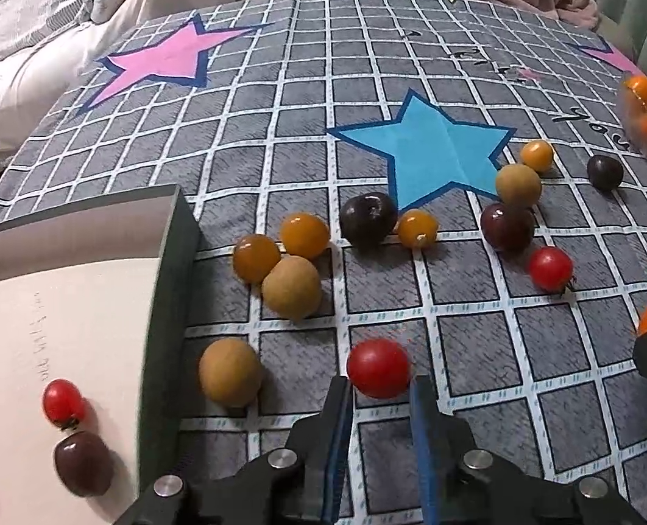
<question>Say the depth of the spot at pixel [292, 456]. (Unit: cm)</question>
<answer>7.8 cm</answer>
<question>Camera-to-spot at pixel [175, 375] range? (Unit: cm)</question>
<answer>14.6 cm</answer>
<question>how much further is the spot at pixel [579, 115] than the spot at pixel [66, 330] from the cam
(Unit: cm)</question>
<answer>9.4 cm</answer>
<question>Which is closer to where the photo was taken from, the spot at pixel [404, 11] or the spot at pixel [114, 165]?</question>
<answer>the spot at pixel [114, 165]</answer>
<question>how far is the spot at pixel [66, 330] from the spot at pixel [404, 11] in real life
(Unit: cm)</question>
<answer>48.4 cm</answer>
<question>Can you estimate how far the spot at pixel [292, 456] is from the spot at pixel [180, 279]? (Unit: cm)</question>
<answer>11.1 cm</answer>
